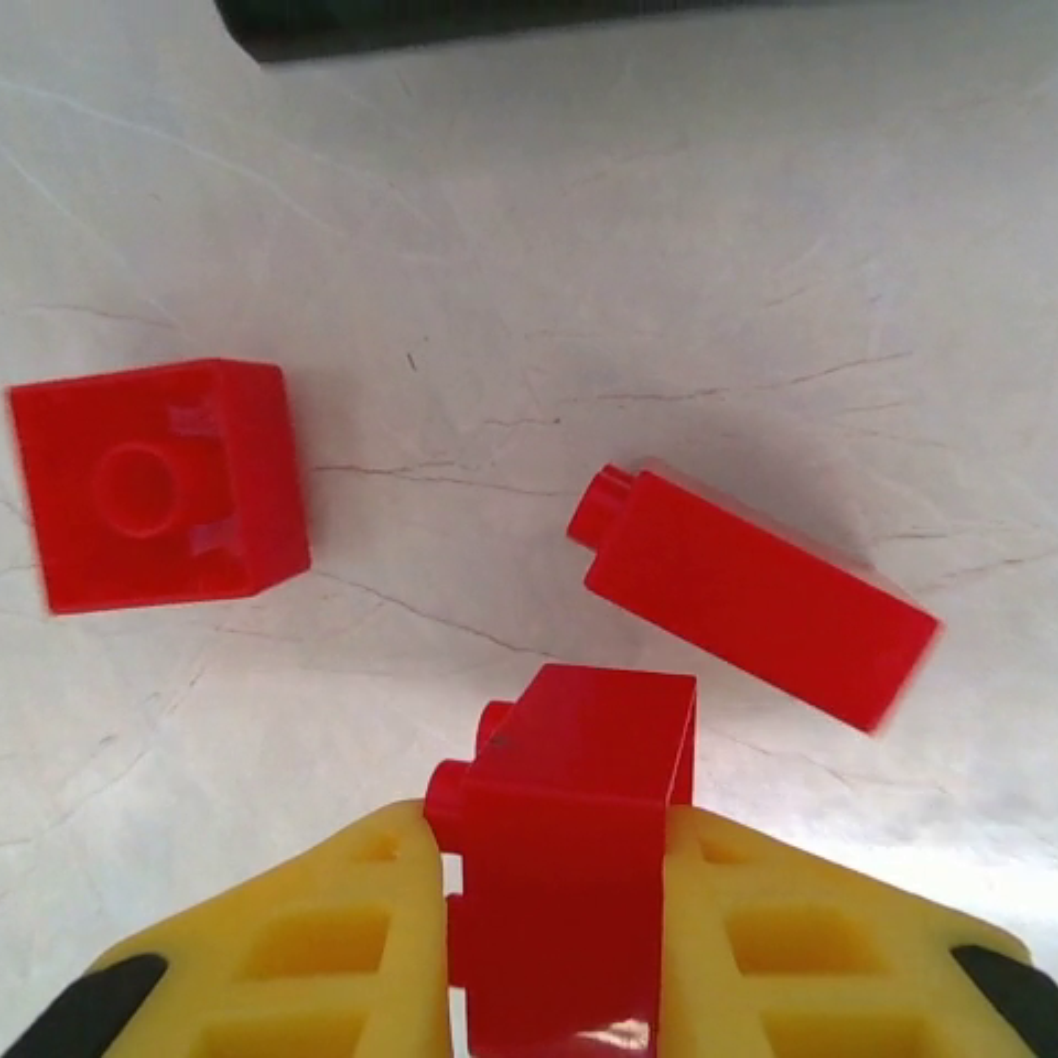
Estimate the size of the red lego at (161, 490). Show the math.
True span ≈ 3.1 cm
Edges: (145, 370), (177, 601)
Span in pixels = sqrt((177 - 145)^2 + (601 - 370)^2) = 233 px
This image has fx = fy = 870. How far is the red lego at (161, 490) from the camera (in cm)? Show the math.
Distance = focal length * true span / span in pixels = 870 * 3.1 / 233 = 11.6 cm
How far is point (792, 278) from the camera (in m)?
0.123
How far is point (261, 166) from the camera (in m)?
0.130
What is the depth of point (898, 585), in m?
0.126
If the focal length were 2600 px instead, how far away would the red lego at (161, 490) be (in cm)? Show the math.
Distance = focal length * true span / span in pixels = 2600 * 3.1 / 233 = 34.6 cm
